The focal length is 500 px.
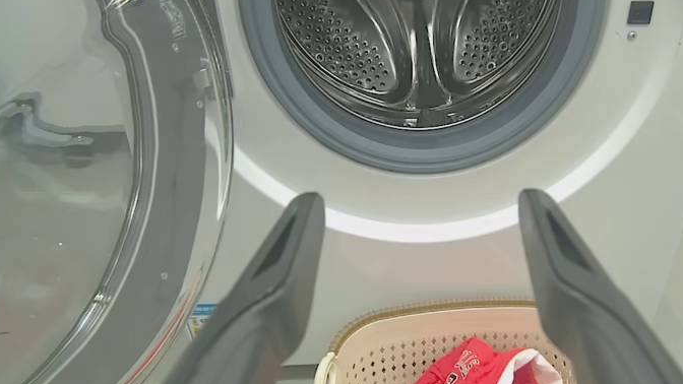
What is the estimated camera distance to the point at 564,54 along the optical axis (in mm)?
375

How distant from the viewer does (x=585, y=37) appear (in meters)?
0.365

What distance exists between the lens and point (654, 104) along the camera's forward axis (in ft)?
1.269

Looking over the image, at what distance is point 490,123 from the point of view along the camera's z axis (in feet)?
1.360

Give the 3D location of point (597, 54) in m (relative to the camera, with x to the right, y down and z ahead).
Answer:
(0.211, -0.112, 0.377)

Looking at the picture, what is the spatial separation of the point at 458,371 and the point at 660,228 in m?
0.241

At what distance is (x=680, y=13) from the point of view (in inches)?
13.44

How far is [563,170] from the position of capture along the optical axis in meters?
0.432

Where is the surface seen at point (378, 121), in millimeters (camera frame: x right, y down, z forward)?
(35, -65, 460)

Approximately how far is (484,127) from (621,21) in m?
0.141

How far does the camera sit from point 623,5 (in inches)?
13.78

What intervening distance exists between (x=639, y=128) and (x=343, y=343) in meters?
0.342

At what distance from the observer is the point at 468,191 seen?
454 millimetres

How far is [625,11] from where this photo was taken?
0.352m

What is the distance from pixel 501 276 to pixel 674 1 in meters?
0.296

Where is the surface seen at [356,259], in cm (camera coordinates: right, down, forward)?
(1.6, 6.2, 48.2)

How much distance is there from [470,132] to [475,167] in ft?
0.119
